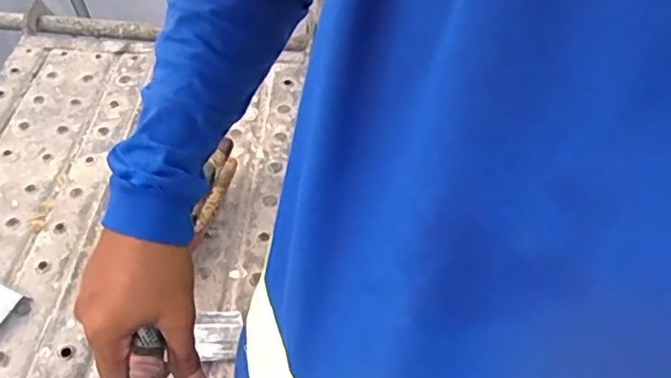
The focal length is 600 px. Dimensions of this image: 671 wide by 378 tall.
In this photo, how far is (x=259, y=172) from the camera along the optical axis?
0.668m

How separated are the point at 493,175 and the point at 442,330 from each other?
5.7 centimetres

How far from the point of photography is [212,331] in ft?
1.709

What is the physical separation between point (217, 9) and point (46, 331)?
12.92 inches

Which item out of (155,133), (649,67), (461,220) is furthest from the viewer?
(155,133)

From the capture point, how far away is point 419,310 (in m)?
0.218

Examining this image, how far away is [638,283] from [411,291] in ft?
0.221

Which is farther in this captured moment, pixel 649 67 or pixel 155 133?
pixel 155 133

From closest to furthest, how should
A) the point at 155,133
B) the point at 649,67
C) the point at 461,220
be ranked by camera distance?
1. the point at 649,67
2. the point at 461,220
3. the point at 155,133

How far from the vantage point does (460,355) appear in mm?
214

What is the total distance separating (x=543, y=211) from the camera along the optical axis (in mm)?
188

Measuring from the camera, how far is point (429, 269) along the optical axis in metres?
0.211

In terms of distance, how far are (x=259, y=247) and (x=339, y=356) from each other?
35.2 centimetres

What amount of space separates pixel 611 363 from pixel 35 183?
0.601 metres

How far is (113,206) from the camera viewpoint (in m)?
0.370

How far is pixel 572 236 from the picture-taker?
0.185 metres

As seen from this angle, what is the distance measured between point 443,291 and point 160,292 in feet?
0.699

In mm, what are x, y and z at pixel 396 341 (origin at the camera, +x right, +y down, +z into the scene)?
(20, 55, 227)

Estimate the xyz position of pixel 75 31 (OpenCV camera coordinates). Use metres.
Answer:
(-0.390, -0.238, 0.843)

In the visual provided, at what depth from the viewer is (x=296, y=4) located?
42.3cm

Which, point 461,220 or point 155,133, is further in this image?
point 155,133

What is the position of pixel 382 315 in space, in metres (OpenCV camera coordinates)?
(0.015, 0.046, 0.227)
